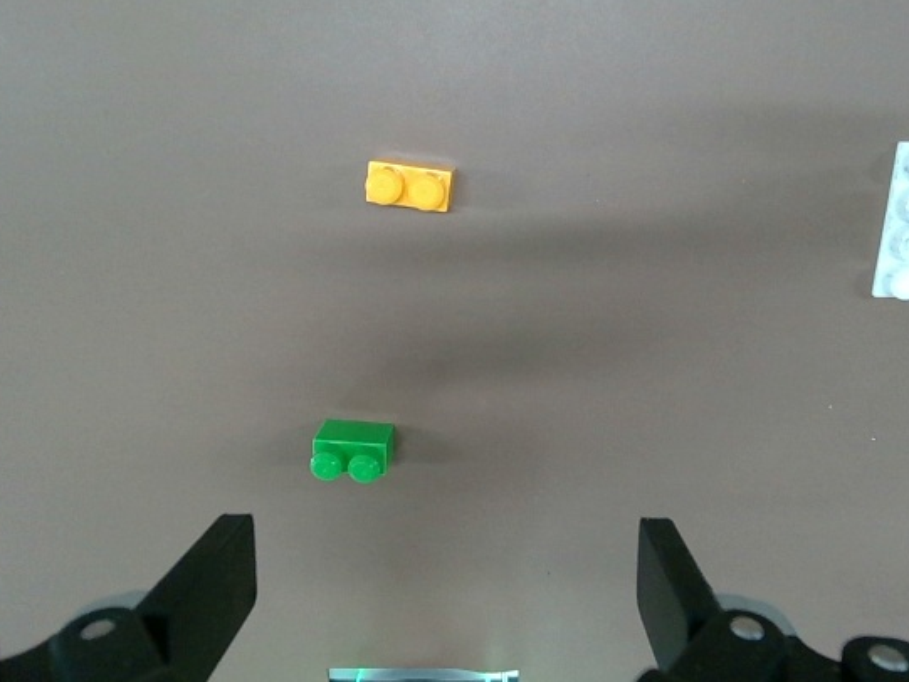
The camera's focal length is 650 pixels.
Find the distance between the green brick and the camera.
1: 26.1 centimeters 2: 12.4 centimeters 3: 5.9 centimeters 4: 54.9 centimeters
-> 4
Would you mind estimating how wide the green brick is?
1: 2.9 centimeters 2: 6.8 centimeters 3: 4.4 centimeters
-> 2
